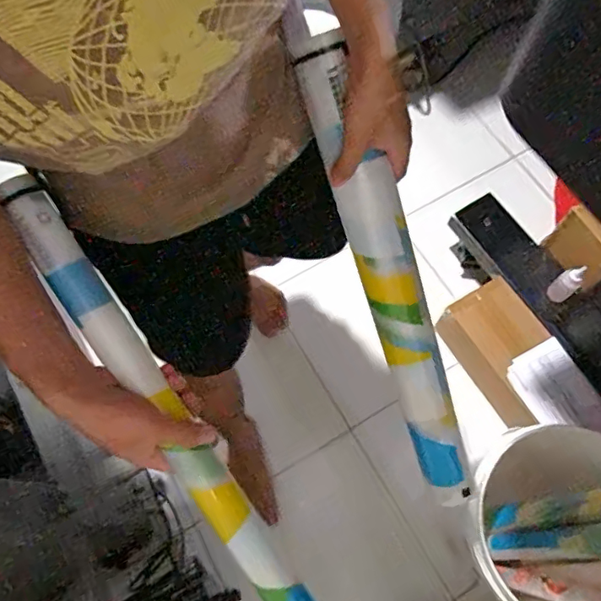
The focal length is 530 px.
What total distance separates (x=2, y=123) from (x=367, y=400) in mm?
1054

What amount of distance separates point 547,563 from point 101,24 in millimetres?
980

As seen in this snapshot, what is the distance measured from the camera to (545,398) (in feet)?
3.537

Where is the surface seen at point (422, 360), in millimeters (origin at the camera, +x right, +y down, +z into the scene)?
(149, 74, 653)

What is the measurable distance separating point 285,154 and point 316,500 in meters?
0.861

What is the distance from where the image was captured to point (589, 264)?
107.5cm

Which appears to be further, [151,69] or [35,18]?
[151,69]

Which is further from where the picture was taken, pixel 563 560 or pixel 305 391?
pixel 305 391

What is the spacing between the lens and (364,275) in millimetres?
630

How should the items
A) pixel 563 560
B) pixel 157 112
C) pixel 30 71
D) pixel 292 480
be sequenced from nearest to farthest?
pixel 30 71 → pixel 157 112 → pixel 563 560 → pixel 292 480

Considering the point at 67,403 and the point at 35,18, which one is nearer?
the point at 35,18

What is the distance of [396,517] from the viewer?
1.148 meters

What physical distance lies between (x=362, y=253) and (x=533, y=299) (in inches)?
28.60

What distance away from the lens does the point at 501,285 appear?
1.173 m

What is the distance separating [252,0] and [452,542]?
110.3 cm

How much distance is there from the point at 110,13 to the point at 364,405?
1.071 metres

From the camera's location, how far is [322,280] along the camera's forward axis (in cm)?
131.0

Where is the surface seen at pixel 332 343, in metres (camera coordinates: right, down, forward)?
(0.077, 0.103, 1.292)

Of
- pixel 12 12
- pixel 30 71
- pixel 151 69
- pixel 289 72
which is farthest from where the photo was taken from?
pixel 289 72

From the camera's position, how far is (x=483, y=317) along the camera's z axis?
3.786ft

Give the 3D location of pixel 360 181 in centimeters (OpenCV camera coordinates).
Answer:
(6.5, -12.7, 57.2)

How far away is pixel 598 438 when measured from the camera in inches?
35.78

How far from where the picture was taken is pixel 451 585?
3.538ft
